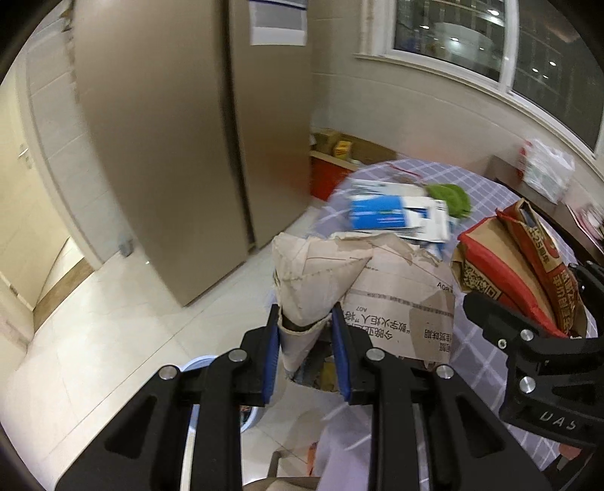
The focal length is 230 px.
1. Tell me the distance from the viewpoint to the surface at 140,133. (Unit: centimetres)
44.5
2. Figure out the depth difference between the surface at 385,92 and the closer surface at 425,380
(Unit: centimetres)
92.6
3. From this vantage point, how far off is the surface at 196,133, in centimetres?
58.9
